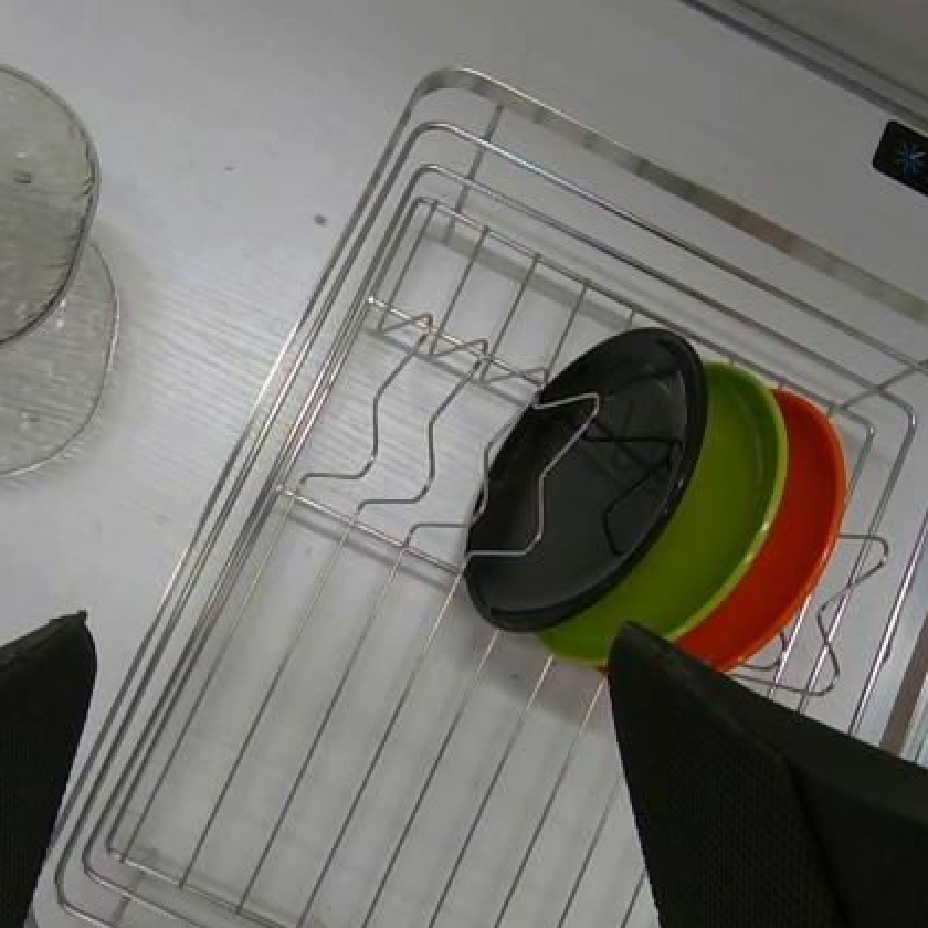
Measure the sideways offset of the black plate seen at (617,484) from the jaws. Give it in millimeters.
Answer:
right: 105 mm
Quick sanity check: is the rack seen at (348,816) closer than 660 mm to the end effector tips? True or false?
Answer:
true
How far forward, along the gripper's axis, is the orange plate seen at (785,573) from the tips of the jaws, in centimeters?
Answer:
~12.1 cm
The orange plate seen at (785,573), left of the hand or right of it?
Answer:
right
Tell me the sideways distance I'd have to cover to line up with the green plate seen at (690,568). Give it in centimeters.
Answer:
right: 12.7 cm
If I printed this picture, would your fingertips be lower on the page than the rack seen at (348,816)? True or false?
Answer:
false
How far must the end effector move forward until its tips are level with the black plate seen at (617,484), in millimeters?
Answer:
~174 mm
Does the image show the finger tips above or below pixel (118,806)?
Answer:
above
